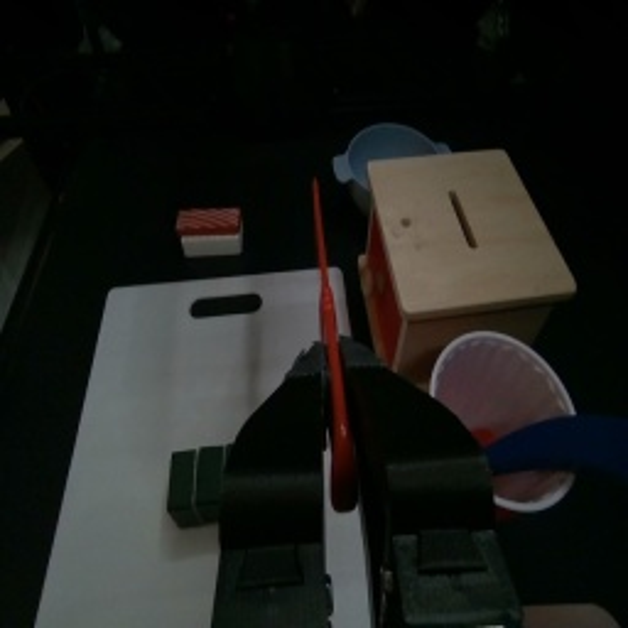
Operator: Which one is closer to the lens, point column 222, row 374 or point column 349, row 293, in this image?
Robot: Point column 222, row 374
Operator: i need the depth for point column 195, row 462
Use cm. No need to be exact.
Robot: 31 centimeters
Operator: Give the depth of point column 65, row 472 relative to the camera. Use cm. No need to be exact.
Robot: 34 centimeters
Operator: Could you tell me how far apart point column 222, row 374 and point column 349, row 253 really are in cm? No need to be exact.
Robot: 19 centimeters
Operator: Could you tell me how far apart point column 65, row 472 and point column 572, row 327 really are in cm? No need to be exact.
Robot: 54 centimeters
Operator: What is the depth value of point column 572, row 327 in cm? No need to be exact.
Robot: 44 centimeters
